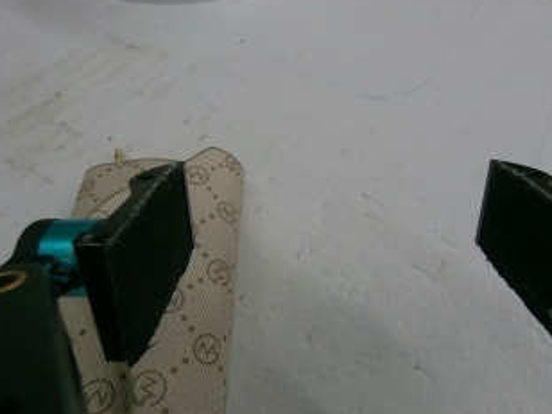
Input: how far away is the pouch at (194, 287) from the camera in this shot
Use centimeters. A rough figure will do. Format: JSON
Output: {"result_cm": 12}
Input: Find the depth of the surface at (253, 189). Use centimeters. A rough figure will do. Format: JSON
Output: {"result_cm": 17}
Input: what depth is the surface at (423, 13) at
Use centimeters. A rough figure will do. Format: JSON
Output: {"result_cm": 27}
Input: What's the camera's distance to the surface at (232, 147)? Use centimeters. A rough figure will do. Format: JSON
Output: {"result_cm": 19}
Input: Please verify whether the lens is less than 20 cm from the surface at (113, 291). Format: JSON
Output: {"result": true}
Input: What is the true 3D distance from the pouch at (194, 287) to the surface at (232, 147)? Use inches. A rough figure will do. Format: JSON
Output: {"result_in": 3}
